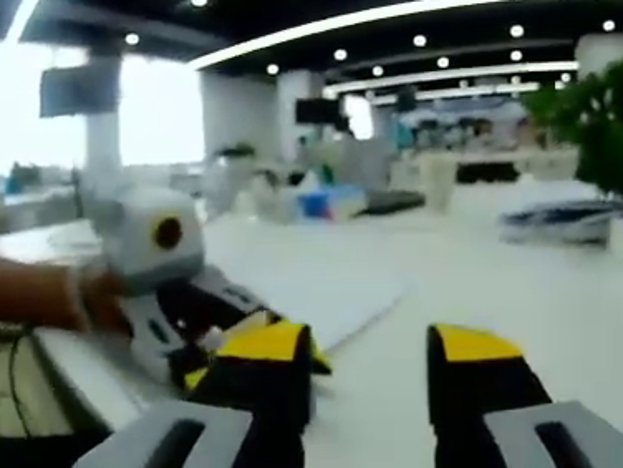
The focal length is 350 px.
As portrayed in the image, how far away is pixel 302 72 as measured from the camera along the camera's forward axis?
212.64 inches

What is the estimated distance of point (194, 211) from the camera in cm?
24.6

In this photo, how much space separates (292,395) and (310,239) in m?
0.548

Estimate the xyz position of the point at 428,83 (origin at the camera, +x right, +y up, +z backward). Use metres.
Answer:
(1.778, 2.283, -4.841)

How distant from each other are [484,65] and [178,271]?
18.948ft

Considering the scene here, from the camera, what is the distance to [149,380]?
23.3 centimetres

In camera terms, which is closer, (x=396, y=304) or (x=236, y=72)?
(x=396, y=304)

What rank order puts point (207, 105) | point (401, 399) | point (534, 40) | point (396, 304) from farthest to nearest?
point (207, 105) → point (534, 40) → point (396, 304) → point (401, 399)

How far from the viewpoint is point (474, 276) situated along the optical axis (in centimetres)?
37.5

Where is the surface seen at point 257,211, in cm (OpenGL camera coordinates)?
(-12.9, 5.1, -84.2)

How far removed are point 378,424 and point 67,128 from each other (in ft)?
15.680

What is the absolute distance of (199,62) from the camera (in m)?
5.086

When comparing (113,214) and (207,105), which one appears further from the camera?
(207,105)

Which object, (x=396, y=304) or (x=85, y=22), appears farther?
(x=85, y=22)

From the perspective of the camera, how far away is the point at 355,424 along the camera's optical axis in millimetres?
187

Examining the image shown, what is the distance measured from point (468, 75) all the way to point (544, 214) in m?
5.159

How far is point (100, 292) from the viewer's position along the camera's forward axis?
0.250 m

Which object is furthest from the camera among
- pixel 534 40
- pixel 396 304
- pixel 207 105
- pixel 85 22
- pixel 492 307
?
pixel 207 105

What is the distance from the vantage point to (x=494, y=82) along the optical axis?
4561 mm

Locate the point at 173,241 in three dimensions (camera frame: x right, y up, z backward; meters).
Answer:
(-0.097, -0.008, -0.236)

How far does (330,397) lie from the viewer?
0.214 metres

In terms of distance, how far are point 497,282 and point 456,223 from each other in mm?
304

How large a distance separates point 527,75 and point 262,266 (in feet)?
18.958
